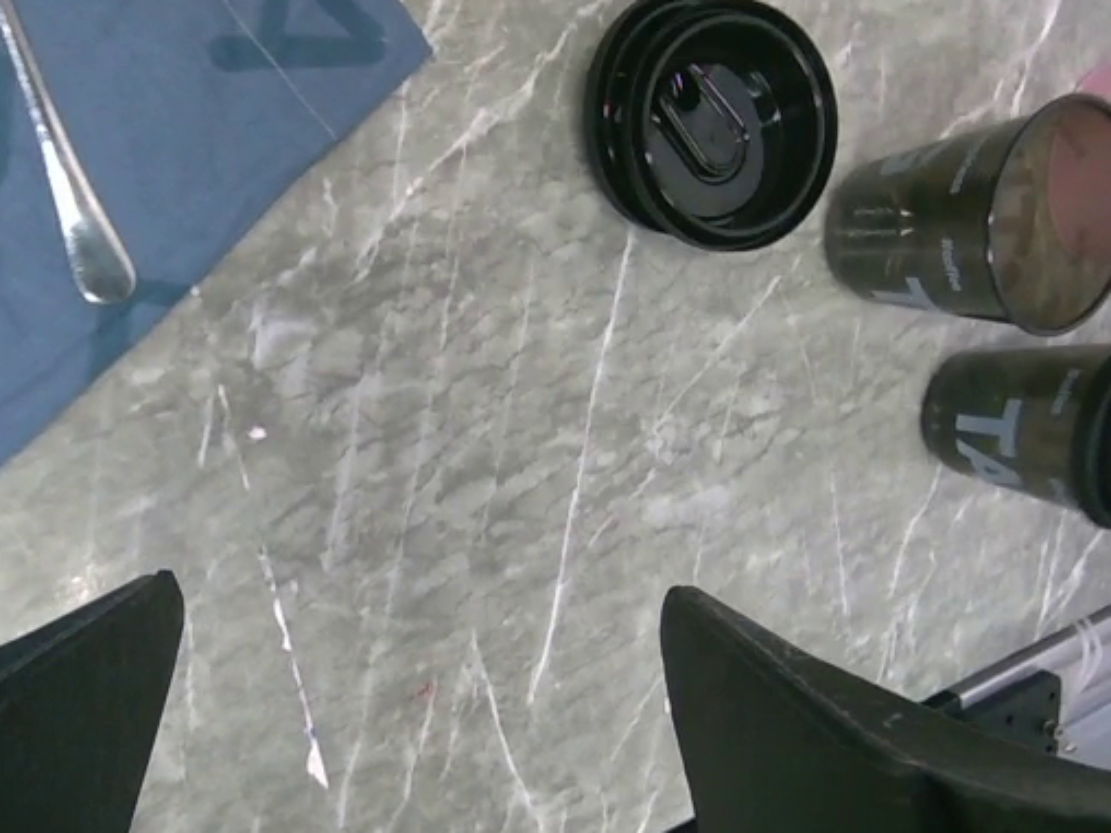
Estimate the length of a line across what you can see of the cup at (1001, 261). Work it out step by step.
Actual size ≈ 8.2 cm
Edges: (958, 135), (1026, 332)
Apparent size = √((1026 − 958)² + (332 − 135)²) = 208 px
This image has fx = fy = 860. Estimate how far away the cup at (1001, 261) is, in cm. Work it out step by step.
Distance = focal length × actual size / apparent size = 860 × 8.2 / 208 = 33.9 cm
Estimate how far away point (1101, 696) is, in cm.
57.8
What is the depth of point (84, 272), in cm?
27.5
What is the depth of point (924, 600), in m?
0.486
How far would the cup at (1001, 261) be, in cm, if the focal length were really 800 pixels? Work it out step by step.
Distance = focal length × actual size / apparent size = 800 × 8.2 / 208 = 31.5 cm
